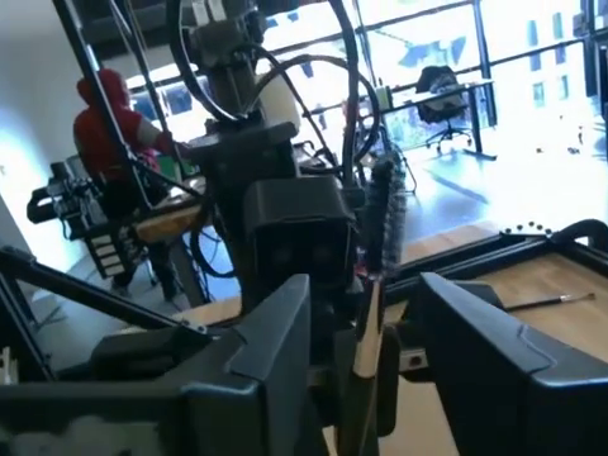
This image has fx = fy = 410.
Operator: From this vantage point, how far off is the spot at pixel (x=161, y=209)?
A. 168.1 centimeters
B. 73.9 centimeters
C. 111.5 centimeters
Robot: A.
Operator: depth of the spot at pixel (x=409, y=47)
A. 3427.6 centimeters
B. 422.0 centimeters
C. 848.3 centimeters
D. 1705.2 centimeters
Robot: B.
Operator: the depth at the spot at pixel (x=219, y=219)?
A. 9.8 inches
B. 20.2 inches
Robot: A.
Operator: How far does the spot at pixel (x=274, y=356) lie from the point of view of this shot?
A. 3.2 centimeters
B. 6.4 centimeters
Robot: B.
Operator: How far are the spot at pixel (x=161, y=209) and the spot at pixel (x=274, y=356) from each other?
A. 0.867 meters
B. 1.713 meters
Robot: B.
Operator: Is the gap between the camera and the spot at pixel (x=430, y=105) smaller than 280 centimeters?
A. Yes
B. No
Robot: B.
